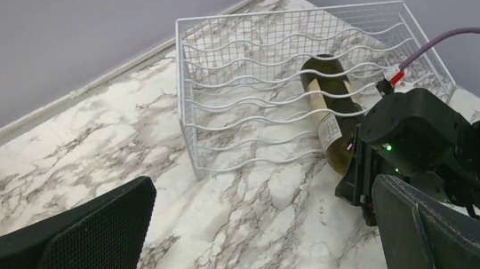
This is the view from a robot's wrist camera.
**Which way along the image's horizontal axis does the marble at (260, 268) need to go to meet the bottle at (337, 128)? Reply with left or right.**
right

**Does forward motion of 60 millimetres put the gripper's fingertips on the far side of the point level with the marble at (260, 268)? Reply YES or NO.**
NO

**Judging by the image, which way, down or up, should the marble at (260, 268) go to reach the bottle at (337, 128)?**
up

